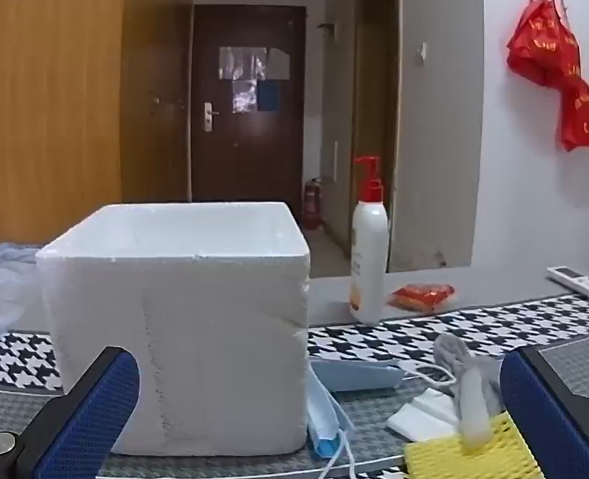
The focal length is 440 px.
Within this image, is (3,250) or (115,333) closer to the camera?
(115,333)

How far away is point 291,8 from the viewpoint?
361.7 cm

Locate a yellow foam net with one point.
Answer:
(472, 460)

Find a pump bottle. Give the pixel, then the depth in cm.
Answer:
(369, 253), 49.9 cm

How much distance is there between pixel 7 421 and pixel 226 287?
0.258m

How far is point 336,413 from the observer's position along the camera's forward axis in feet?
1.036

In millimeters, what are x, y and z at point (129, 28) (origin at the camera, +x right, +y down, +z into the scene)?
(-609, -757, 1378)

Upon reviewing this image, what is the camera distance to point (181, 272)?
0.839ft

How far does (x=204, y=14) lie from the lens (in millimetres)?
3529

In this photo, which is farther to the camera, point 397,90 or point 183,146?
point 183,146

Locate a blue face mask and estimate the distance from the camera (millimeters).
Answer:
[322, 414], 313 millimeters

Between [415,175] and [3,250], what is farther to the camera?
[415,175]

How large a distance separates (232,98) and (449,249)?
2.700 meters

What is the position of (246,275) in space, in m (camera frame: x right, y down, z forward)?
(-0.029, 0.022, 0.263)

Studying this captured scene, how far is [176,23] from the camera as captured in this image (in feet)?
8.473

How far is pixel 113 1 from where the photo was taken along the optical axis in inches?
48.49

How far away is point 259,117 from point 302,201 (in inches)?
34.16

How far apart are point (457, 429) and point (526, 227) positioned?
1.490m

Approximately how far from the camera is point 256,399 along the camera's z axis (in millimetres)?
289

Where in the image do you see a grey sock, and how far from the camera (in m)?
[458, 353], 0.402 m

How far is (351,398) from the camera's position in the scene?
379 mm

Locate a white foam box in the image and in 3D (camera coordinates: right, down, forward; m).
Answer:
(181, 332), at (-0.072, 0.058, 0.265)
